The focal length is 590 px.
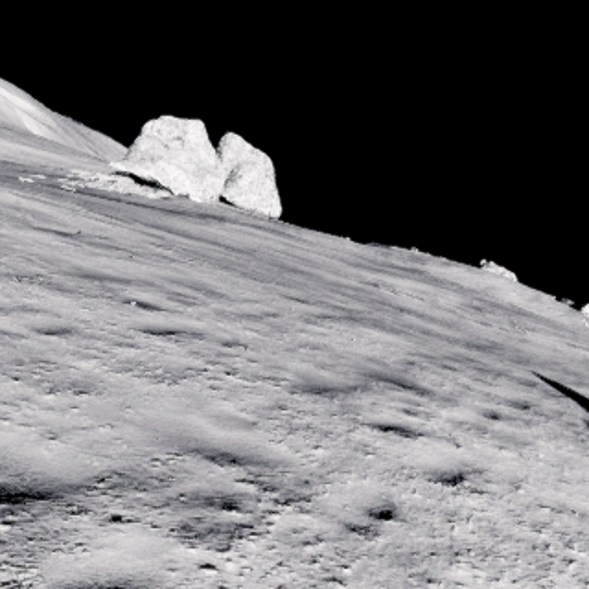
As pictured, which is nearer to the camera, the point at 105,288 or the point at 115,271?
the point at 105,288

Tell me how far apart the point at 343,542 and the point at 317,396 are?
116 inches

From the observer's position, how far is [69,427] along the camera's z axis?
4.88 metres

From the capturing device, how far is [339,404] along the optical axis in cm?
705

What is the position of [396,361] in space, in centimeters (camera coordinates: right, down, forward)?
(177, 117, 981)

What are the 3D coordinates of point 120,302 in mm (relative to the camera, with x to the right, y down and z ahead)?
(-2306, 185, 8547)

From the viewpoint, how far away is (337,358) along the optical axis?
354 inches

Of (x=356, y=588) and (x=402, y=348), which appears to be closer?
(x=356, y=588)

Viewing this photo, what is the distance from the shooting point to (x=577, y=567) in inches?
183

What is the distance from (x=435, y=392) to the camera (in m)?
8.66

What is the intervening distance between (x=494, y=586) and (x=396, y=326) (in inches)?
367

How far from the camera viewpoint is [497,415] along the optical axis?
8.48 meters

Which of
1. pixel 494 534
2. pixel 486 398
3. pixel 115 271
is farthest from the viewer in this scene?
pixel 115 271

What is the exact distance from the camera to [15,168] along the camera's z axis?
38867 millimetres

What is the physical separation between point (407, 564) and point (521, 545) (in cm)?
138

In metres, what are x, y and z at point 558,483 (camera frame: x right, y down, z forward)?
(3.18, 2.26, 6.47)

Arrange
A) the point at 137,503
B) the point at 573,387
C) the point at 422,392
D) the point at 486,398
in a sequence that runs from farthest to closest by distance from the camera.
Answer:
the point at 573,387 > the point at 486,398 > the point at 422,392 > the point at 137,503

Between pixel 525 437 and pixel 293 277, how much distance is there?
330 inches

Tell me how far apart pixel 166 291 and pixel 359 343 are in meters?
3.29

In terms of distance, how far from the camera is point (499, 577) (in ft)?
13.8

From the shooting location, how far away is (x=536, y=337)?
19296mm

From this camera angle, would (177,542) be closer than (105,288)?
Yes

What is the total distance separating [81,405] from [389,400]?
3946 mm
